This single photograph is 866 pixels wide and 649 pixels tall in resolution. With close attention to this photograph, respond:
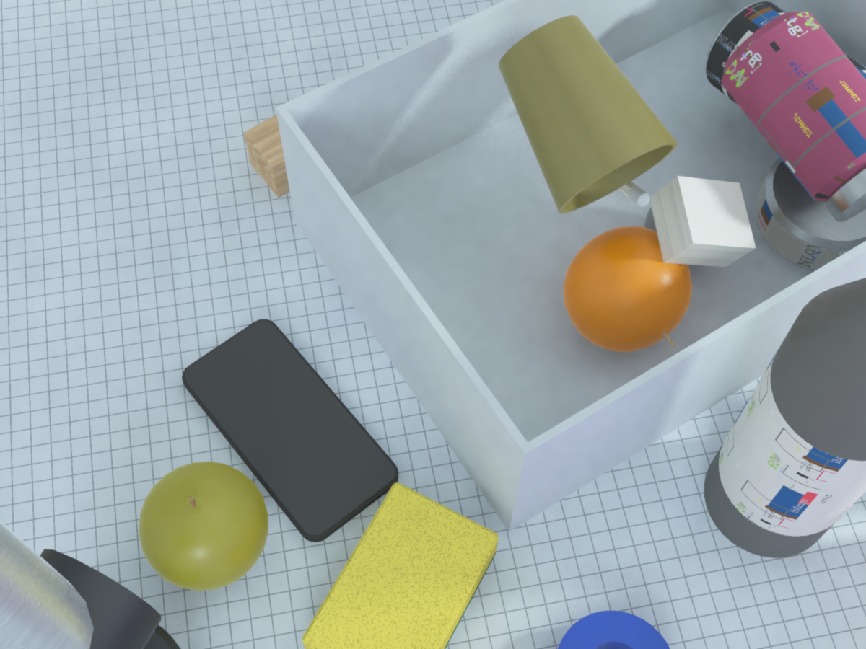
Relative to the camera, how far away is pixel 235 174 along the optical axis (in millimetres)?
801

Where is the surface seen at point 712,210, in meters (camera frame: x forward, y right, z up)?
(0.670, 0.163, 0.067)

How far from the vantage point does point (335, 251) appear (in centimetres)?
71.8

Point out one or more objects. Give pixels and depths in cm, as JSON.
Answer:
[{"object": "cup", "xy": [581, 114], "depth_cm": 63.3}]

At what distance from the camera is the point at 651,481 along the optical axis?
693mm

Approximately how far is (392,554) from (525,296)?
0.667ft

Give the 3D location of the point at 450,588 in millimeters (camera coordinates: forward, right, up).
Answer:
(629, 10, -145)

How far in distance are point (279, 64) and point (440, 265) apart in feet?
0.70

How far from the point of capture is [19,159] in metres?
0.81

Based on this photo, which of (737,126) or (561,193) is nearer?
(561,193)

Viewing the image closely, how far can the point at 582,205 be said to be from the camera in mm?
692

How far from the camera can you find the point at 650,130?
634 mm

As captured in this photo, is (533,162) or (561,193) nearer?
(561,193)

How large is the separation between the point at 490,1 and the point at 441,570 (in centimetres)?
46.0

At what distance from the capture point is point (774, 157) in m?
0.81

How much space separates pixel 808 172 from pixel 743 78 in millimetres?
67

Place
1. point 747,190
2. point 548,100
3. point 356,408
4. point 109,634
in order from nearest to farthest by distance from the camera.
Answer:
point 109,634
point 548,100
point 356,408
point 747,190

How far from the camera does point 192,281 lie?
0.76m
